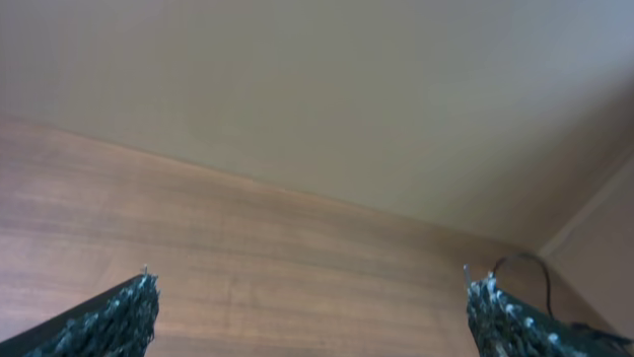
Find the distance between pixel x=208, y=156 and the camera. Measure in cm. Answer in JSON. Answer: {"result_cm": 68.8}
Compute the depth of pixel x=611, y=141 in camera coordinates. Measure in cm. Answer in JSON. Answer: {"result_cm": 82.5}
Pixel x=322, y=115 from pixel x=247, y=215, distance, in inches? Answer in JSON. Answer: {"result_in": 9.9}
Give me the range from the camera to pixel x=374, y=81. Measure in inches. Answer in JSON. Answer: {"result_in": 25.8}
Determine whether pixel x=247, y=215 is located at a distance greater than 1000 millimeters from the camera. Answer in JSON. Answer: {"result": false}
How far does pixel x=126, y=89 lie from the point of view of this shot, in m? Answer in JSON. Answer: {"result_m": 0.593}
